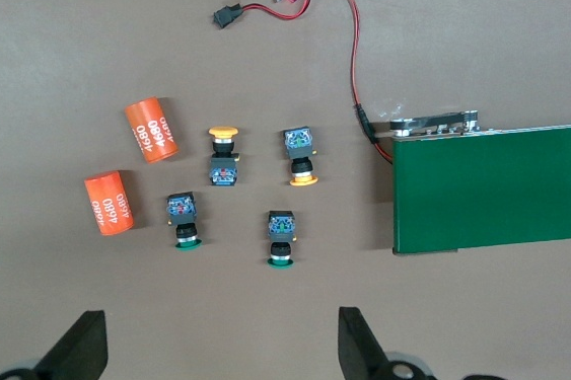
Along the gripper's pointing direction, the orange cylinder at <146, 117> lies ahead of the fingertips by 35.2 cm.
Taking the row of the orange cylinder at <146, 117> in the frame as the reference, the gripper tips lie below it.
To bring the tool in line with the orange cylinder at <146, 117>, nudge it left.
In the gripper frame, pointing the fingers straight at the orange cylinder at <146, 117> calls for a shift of 12.3 cm to the left and 10.0 cm up.
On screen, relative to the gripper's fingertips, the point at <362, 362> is lower.
